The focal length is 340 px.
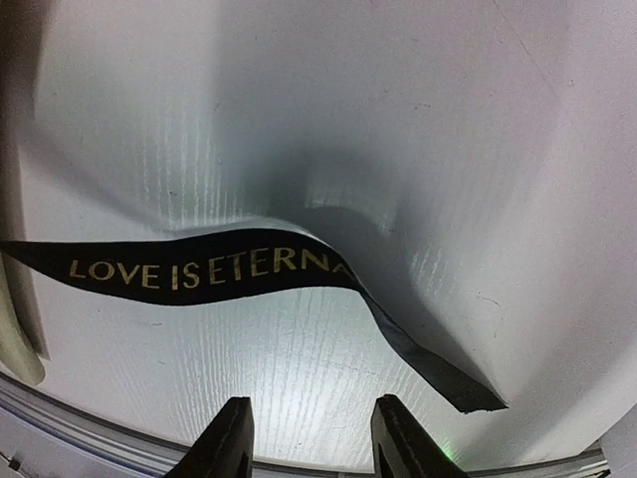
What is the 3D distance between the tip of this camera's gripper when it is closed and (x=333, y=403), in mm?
92

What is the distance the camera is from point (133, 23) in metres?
0.086

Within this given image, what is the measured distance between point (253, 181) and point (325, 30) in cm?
5.4

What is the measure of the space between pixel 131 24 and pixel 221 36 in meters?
0.033

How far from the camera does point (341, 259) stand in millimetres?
122

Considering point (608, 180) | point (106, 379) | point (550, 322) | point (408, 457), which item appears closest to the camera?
point (408, 457)

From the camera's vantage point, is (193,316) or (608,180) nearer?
(608,180)

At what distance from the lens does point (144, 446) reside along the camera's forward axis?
0.756 feet

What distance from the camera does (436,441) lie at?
6.7cm

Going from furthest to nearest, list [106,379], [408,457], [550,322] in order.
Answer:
[106,379]
[550,322]
[408,457]

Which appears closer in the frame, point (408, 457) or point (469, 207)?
point (408, 457)

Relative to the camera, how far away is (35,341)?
185 millimetres

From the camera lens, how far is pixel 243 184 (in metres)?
0.114

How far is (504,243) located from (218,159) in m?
0.108

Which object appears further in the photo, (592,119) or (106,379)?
(106,379)

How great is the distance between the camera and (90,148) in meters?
0.110

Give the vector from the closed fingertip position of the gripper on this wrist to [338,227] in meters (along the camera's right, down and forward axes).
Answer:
(0.007, -0.055, 0.026)

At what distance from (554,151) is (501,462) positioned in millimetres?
270

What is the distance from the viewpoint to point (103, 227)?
0.421ft

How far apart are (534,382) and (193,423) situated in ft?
0.734

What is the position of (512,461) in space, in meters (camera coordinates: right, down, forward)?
(0.178, 0.196, 0.224)

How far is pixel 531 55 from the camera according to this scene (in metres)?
0.082

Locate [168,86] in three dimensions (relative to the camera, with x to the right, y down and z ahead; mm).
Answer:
(-46, -50, 98)

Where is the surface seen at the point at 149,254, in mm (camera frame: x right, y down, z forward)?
(-59, 5, 116)

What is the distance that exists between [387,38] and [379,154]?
0.120 feet

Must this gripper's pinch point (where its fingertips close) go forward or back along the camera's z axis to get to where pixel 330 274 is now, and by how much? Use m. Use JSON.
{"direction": "forward", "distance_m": 0.020}

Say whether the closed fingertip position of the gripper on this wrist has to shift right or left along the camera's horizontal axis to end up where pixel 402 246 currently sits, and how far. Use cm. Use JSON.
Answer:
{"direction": "right", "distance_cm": 3.1}
